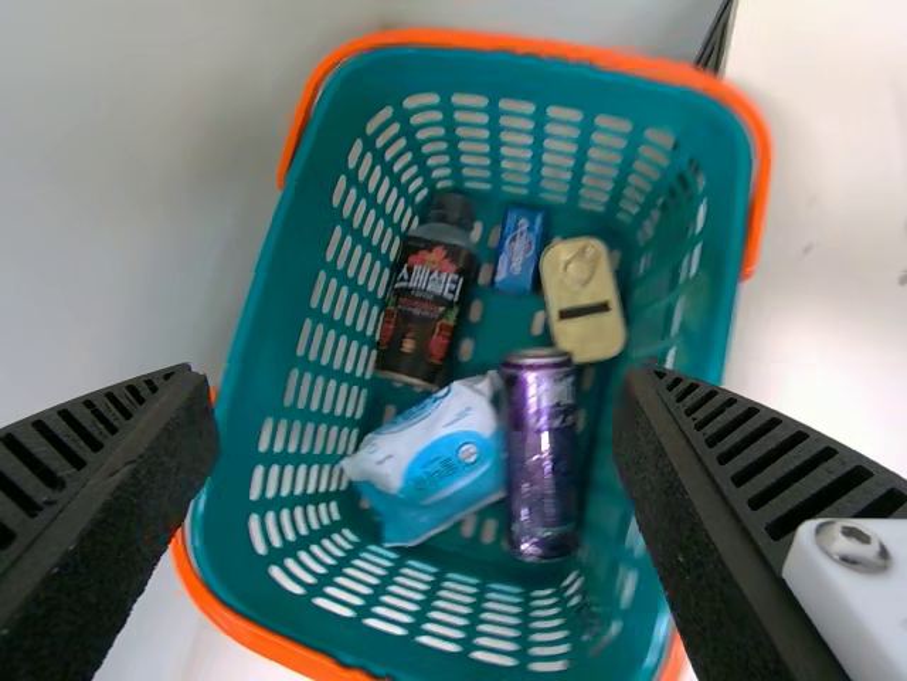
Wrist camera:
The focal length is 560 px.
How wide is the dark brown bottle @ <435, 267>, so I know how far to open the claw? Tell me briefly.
roughly 6.0 centimeters
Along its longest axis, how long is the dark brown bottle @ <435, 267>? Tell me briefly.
That's around 16.3 centimeters.
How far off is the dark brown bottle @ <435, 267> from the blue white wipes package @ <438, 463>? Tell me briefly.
Roughly 15.5 centimeters.
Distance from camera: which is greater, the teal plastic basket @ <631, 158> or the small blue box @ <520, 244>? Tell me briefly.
The small blue box, it's more distant.
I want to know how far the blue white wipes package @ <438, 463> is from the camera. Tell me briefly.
Close to 43.9 centimeters.
